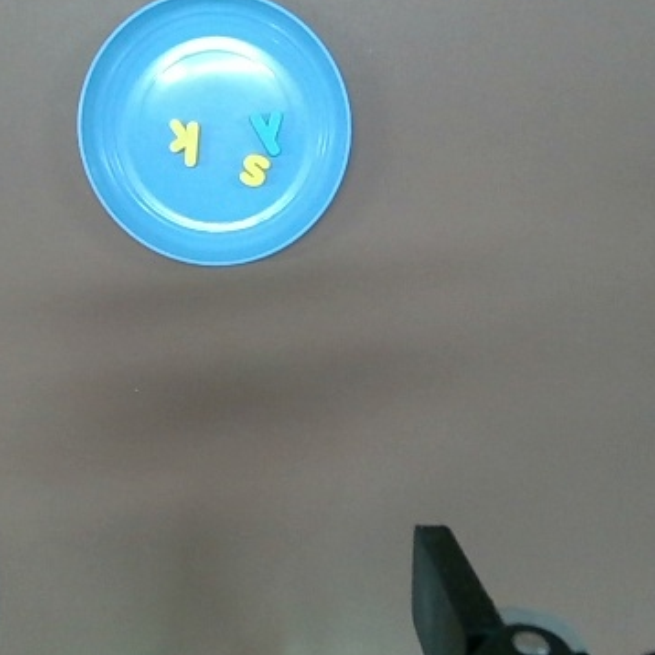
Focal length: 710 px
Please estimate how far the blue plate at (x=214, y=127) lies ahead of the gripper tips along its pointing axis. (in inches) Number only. 15.0
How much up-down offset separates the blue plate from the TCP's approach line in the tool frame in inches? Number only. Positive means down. -5.5
